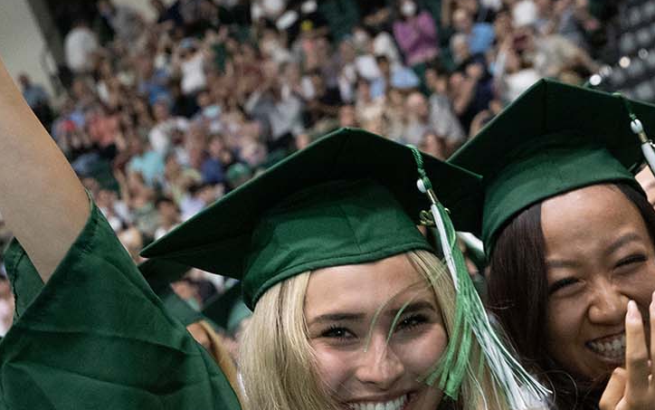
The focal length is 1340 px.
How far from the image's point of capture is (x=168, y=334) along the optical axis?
1886 mm

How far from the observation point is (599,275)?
2461 mm

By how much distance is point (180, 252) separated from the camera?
7.23ft

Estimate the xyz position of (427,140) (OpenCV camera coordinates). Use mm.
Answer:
(885, -566, 11910)

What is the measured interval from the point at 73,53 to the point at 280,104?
17.5ft

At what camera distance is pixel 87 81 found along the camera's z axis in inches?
748

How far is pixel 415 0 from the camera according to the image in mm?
15526

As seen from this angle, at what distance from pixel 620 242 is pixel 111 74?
16.9m

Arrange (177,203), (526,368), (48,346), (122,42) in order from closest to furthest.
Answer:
1. (48,346)
2. (526,368)
3. (177,203)
4. (122,42)

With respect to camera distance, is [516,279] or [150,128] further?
[150,128]

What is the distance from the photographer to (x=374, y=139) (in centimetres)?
221

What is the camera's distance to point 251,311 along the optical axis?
2.24m

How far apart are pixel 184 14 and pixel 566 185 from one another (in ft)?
54.0

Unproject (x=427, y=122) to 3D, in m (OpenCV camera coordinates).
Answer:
(0.95, -0.78, 12.81)

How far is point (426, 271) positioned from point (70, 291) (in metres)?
0.61

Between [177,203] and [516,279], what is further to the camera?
[177,203]

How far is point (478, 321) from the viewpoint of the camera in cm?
215

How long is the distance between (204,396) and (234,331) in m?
3.38

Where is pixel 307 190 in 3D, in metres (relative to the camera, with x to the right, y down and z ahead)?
(-0.03, -0.02, 2.22)

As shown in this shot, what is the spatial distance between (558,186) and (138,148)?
49.0ft

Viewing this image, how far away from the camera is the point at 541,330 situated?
2503mm

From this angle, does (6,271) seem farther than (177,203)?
No

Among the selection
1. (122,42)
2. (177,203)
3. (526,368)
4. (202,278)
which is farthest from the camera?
(122,42)
